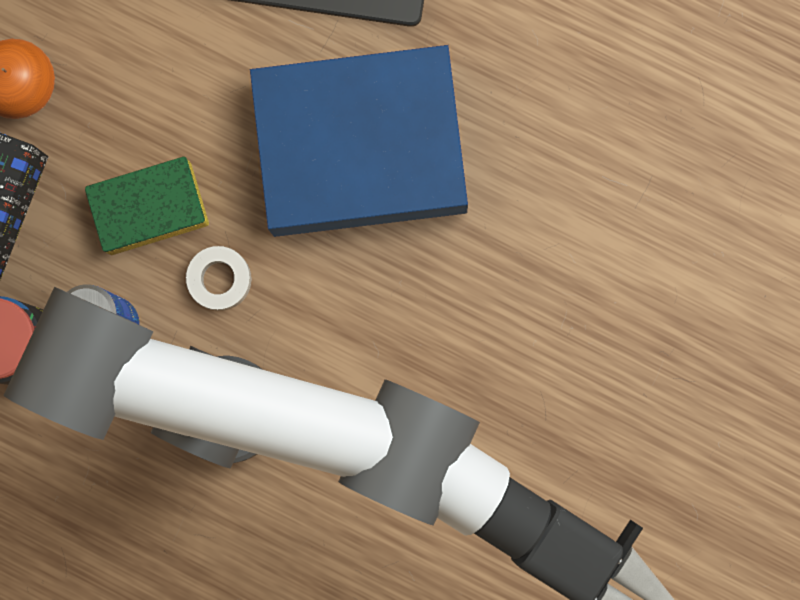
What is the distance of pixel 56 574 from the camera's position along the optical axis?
5.715ft

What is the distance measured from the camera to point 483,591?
1.732 meters

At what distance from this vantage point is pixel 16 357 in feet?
5.309

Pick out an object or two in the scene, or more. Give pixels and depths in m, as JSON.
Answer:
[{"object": "sponge", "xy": [146, 206], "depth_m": 1.732}]

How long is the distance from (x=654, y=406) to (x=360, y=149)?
0.367 m

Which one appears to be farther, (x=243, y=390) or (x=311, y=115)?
(x=311, y=115)

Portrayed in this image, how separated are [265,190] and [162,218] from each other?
106 millimetres

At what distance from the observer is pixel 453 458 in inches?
52.53

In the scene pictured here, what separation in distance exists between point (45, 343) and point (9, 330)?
0.375 m

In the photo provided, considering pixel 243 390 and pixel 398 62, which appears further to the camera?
pixel 398 62

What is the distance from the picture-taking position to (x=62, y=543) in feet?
5.722

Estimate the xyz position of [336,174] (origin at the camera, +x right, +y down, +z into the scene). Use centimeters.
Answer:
(-5.8, -11.5, 170.1)

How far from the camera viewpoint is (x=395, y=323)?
175.4 cm

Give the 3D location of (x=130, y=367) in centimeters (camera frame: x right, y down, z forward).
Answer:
(-18.5, 4.6, 127.1)

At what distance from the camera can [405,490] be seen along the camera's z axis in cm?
131.7

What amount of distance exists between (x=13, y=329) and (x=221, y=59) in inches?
13.57

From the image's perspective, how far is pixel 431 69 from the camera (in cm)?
170.7
